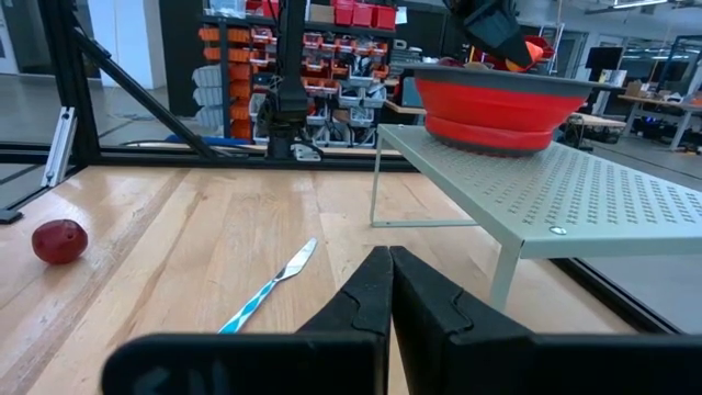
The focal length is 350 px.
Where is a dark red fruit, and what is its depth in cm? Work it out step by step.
Location: (59, 237)
Opposite edges: (59, 219), (59, 263)
Size in pixels = 263 - 219 = 44 px
Actual size ≈ 4.7 cm
Depth = focal length × actual size / size in pixels = 350 × 4.7 / 44 = 37.4 cm
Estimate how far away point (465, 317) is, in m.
0.062
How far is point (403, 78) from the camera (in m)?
2.462
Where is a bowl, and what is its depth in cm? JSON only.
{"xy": [496, 110], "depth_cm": 33.2}
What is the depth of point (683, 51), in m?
4.751
